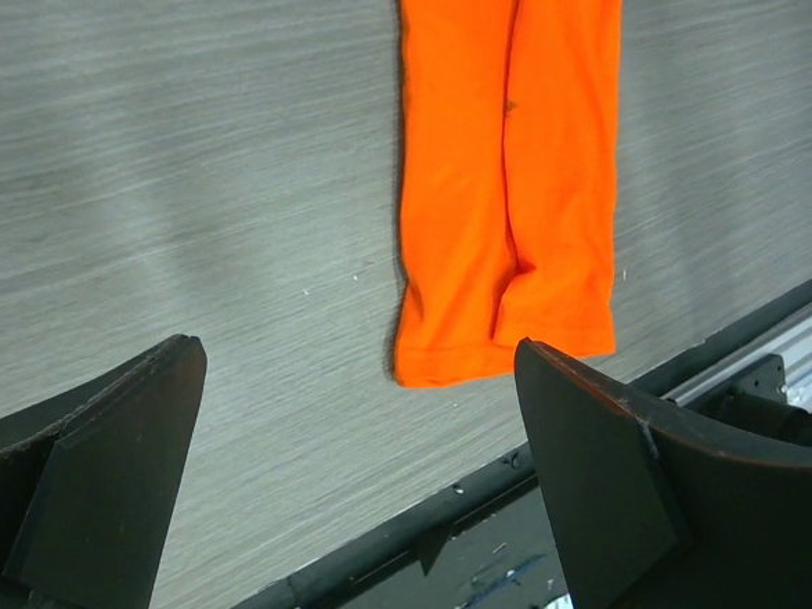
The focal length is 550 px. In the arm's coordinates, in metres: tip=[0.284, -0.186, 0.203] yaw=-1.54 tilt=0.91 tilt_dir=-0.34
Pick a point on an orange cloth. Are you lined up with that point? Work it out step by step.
Orange cloth: at (512, 26)
Where the gripper would land if lowered straight down: (225, 296)
Gap right in the picture ≈ 0.196 m
Gap up in the picture ≈ 0.183 m
Picture right, in the arm's axes = (cos(yaw), sin(yaw)) = (cos(-1.54), sin(-1.54)) = (0.031, -1.000)
Picture up, in the arm's axes = (-sin(yaw), cos(yaw)) = (1.000, 0.031)
Move = gap right × picture right + gap up × picture up = 0.196 × (0.031, -1.000) + 0.183 × (1.000, 0.031) = (0.189, -0.190) m
New position = tip + move = (0.284, -0.186) + (0.189, -0.190) = (0.473, -0.376) m
Length of the move = √(0.189² + (-0.190)²) = 0.268 m
Lined up (within 0.02 m)? 0.268 ≥ 0.02, so no
